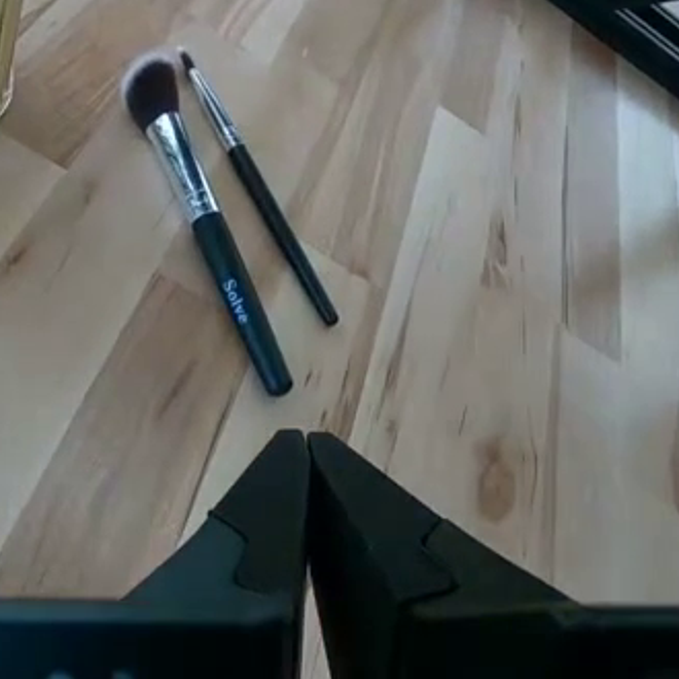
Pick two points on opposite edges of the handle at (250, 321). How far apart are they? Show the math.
Actual span ~ 7.1 cm
Opposite edges: (204, 215), (282, 394)
Apparent span = sqrt((282 - 204)**2 + (394 - 215)**2) = 195 px
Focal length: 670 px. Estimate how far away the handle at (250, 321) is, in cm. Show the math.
Distance = focal length * actual span / apparent span = 670 * 7.1 / 195 = 24.4 cm
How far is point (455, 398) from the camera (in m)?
0.268
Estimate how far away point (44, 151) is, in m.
0.235
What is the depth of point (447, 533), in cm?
7.1
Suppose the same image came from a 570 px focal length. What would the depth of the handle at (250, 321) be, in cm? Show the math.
Distance = focal length * actual span / apparent span = 570 * 7.1 / 195 = 20.8 cm
